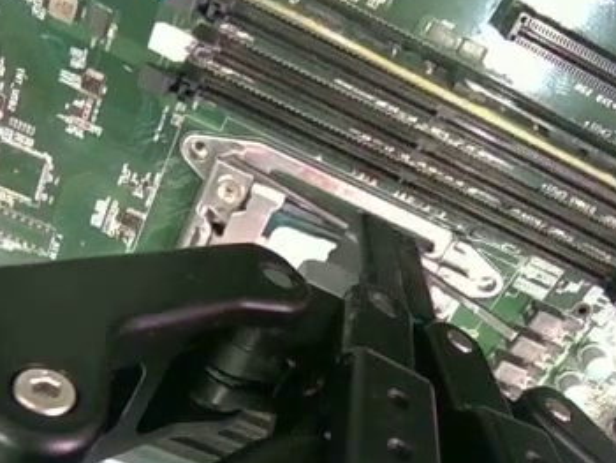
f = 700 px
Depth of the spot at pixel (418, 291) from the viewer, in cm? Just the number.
14.0
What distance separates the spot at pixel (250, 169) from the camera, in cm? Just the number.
19.9
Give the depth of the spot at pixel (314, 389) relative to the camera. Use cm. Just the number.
10.7
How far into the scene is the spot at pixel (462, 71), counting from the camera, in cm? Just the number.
18.6
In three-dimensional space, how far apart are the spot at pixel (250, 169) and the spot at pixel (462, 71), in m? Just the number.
0.063
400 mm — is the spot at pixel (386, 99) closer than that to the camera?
Yes.
